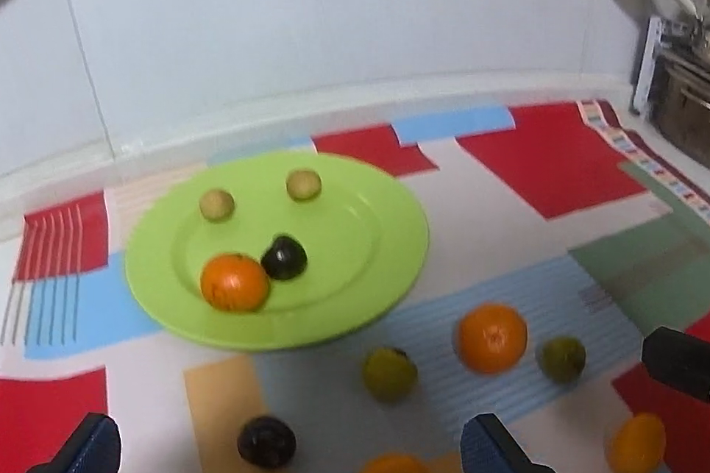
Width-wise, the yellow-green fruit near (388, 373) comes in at 3 centimetres.
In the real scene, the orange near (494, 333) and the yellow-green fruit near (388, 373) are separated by 6 centimetres, point to point.
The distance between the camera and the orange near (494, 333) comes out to 22 centimetres.
